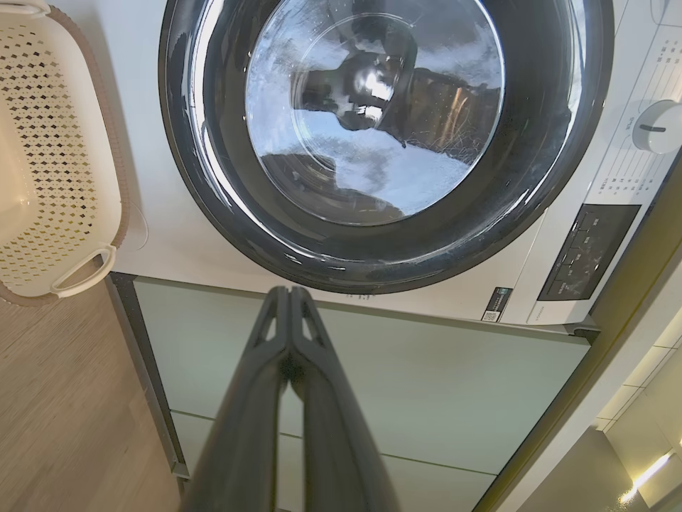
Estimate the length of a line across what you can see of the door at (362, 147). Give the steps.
True size ≈ 48.7 cm
Edge pixels: (170, 147), (586, 147)
Apparent size = 586 - 170 = 416 px
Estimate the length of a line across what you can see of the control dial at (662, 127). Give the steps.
True size ≈ 5.9 cm
Edge pixels: (655, 153), (671, 100)
Apparent size = √((671 - 655)² + (153 - 100)²) = 55 px
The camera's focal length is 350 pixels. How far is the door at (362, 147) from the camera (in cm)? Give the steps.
Distance = focal length × true size / apparent size = 350 × 48.7 / 416 = 41.0 cm
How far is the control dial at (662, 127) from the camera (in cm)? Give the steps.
Distance = focal length × true size / apparent size = 350 × 5.9 / 55 = 37.5 cm
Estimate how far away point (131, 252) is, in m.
0.625
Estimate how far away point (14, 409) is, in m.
0.541
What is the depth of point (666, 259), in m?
0.412
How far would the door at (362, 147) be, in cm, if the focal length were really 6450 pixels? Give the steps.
Distance = focal length × true size / apparent size = 6450 × 48.7 / 416 = 755.1 cm
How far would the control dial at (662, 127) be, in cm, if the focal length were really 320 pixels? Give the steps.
Distance = focal length × true size / apparent size = 320 × 5.9 / 55 = 34.3 cm
